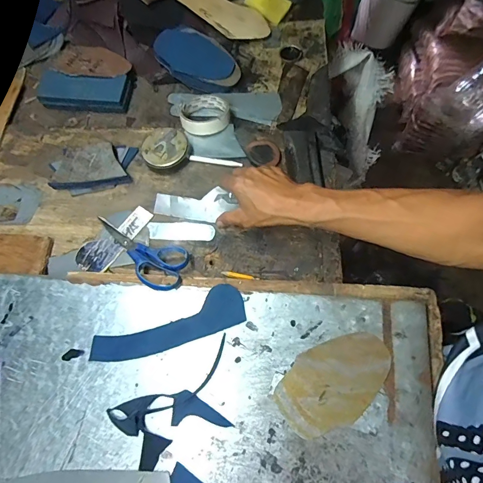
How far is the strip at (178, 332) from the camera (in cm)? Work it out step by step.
Edge pixels: (89, 358), (243, 299)
Actual size ≈ 21.6 cm
Size in the image = sqrt((243 - 89)^2 + (358 - 299)^2) = 165 px
Focal length ≈ 360 px
Depth = focal length * actual size / size in the image = 360 * 21.6 / 165 = 47.1 cm
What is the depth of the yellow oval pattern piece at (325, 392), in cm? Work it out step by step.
Edge pixels: (279, 410), (390, 355)
Actual size ≈ 14.9 cm
Size in the image = sqrt((390 - 279)^2 + (410 - 355)^2) = 124 px
Depth = focal length * actual size / size in the image = 360 * 14.9 / 124 = 43.3 cm
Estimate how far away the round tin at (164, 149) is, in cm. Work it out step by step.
Edge pixels: (140, 149), (189, 149)
Actual size ≈ 8.1 cm
Size in the image = 189 - 140 = 49 px
Depth = focal length * actual size / size in the image = 360 * 8.1 / 49 = 59.5 cm
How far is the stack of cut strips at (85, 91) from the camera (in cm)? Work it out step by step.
Edge pixels: (37, 88), (131, 94)
Actual size ≈ 17.0 cm
Size in the image = sqrt((131 - 37)^2 + (94 - 88)^2) = 94 px
Depth = focal length * actual size / size in the image = 360 * 17.0 / 94 = 65.1 cm
